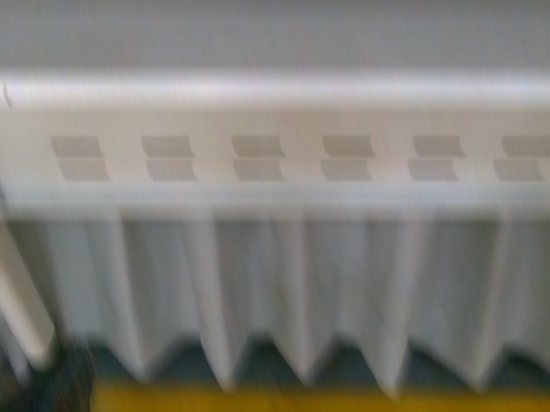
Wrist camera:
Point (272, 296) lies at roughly 0.731 m from the camera.
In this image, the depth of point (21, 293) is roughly 0.618 m.
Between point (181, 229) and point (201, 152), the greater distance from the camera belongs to point (181, 229).
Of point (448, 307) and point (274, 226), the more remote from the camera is point (448, 307).
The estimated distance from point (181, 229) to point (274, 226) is 0.109 m.
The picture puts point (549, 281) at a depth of 0.715 m.
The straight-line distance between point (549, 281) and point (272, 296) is 0.337 m.
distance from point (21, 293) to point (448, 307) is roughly 0.516 m
